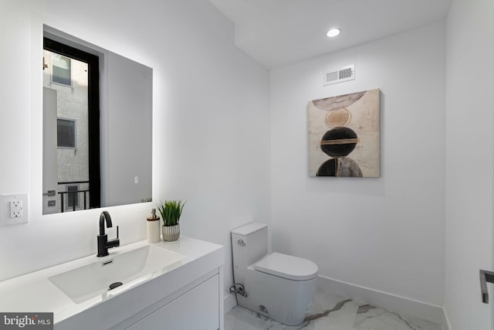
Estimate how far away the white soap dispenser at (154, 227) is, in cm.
140.5
